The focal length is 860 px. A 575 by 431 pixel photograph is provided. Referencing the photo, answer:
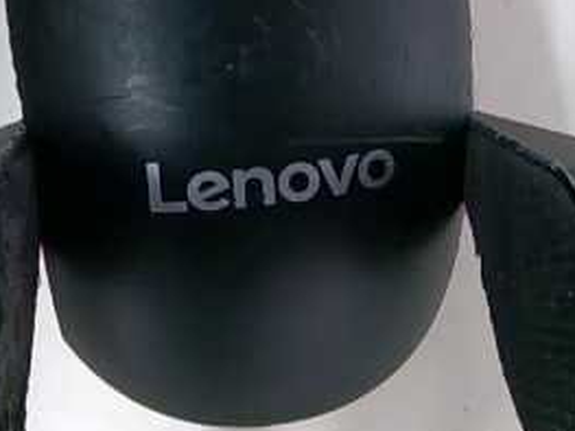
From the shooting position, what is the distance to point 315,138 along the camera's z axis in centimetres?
8.6

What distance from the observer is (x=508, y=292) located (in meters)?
0.091

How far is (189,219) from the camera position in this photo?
8.6 cm

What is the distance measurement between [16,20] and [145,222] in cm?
2.7

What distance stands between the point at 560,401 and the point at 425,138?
2.8 cm

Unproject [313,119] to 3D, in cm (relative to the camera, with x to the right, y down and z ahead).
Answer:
(0.2, -1.0, 8.6)

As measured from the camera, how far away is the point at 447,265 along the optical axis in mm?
103

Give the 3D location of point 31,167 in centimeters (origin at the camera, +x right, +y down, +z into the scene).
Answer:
(-2.7, -0.5, 8.8)

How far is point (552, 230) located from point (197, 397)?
40 millimetres

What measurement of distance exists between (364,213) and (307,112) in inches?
0.47

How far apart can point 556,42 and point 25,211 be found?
0.087 m

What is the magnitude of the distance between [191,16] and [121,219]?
0.022 meters

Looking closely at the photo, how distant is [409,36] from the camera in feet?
0.299

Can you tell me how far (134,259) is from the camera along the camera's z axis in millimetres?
88

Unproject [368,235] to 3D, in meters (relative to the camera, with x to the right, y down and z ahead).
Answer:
(0.008, 0.002, 0.091)

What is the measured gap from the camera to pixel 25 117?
0.092 metres

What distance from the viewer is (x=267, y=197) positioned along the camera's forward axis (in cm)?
8.6

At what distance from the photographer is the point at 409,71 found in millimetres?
91
